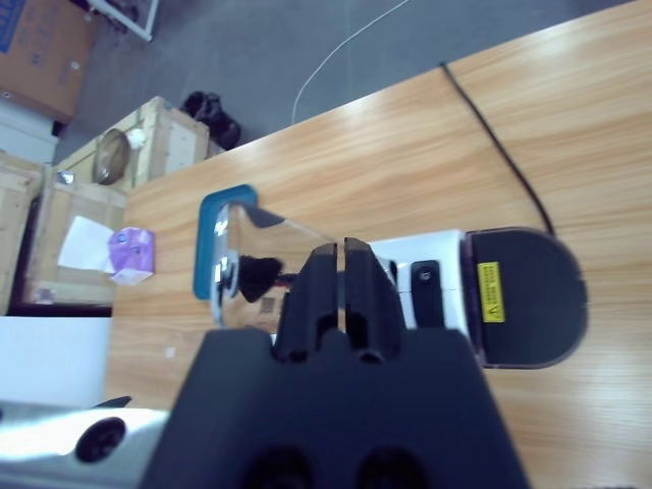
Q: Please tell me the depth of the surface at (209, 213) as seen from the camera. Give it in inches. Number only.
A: 26.5
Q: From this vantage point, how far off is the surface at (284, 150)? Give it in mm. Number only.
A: 595
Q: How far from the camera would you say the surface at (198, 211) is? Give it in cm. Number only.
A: 70.1
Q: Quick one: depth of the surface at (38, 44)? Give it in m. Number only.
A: 3.270
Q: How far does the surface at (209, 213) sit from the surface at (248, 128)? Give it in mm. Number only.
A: 1370
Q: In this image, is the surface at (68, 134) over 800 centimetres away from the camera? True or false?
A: False.
